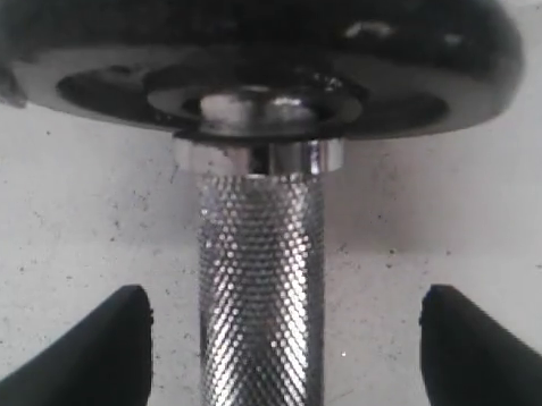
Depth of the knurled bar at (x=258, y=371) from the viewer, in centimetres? About 10.8 cm
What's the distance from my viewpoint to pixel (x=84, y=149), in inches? About 6.1 in
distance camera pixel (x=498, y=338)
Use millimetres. About 93 mm
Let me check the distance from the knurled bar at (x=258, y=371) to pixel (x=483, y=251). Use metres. About 0.075 m
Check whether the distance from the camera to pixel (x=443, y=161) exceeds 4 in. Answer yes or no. Yes
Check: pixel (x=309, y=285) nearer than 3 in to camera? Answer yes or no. No
